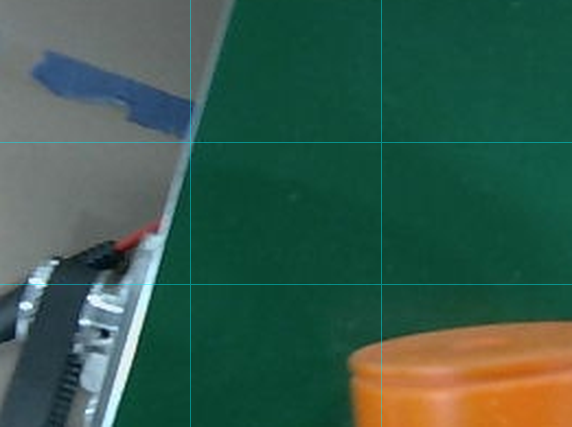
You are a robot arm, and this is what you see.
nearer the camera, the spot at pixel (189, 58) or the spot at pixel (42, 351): spot at pixel (42, 351)
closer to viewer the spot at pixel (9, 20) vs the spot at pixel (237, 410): spot at pixel (237, 410)
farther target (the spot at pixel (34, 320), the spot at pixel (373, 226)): spot at pixel (34, 320)
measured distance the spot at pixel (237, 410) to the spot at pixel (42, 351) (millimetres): 66
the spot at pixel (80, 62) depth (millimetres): 279
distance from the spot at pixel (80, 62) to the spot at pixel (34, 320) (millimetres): 77
